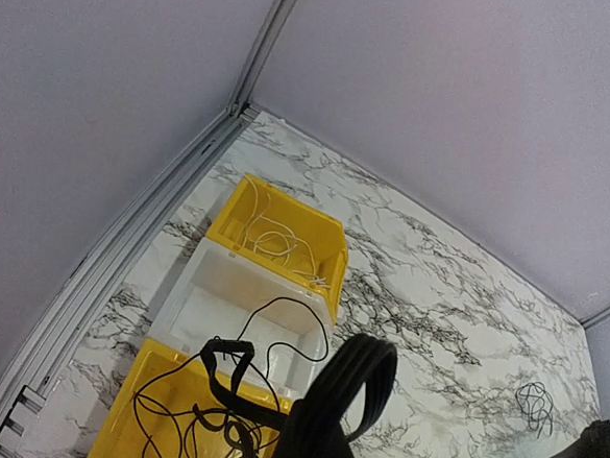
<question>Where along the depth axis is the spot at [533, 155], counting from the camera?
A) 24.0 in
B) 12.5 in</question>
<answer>A</answer>
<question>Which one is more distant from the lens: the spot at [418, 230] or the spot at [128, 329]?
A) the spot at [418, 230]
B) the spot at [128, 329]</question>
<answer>A</answer>
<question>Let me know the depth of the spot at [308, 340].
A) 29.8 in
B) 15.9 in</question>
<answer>B</answer>
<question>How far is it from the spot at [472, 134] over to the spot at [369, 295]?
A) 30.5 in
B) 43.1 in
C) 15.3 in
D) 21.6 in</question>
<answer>C</answer>
